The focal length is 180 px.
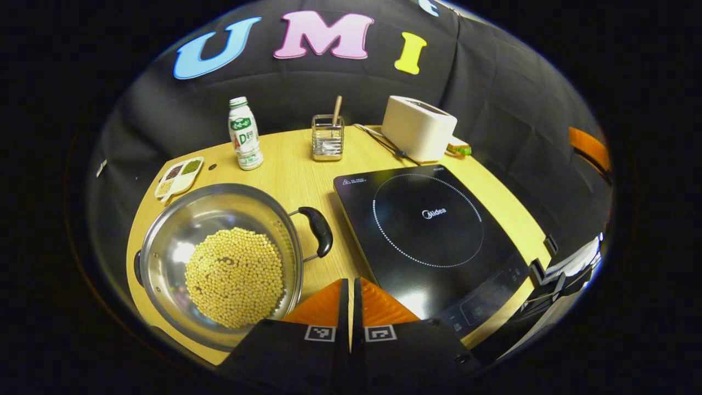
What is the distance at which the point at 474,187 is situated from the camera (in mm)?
379

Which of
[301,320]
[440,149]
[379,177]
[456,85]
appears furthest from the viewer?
[456,85]

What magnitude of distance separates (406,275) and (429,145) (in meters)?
0.350

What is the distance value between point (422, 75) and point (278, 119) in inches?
26.24

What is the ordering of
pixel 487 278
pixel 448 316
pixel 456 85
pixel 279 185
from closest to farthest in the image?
pixel 448 316 < pixel 487 278 < pixel 279 185 < pixel 456 85

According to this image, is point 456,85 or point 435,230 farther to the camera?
point 456,85

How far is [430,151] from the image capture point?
396mm

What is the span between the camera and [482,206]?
267 millimetres

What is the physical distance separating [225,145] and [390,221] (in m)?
0.597

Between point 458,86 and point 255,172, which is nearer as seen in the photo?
point 255,172

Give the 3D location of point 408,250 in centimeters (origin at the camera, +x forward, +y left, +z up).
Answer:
(20.7, -7.3, -7.2)

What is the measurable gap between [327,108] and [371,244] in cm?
61.2

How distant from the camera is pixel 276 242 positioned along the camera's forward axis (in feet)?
0.742

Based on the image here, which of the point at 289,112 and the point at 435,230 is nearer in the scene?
the point at 435,230

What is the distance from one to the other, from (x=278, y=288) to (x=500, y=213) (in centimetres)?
50.4

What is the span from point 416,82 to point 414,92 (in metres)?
0.065

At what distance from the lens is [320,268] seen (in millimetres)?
229

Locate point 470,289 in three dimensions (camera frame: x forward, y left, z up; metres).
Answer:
(0.163, -0.160, -0.134)

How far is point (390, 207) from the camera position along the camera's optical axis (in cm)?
25.5

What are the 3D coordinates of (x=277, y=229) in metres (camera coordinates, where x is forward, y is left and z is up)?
(0.218, 0.098, -0.042)

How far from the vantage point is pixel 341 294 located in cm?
10.4

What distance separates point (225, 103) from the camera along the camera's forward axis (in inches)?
16.07

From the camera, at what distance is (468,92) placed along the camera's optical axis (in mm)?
570
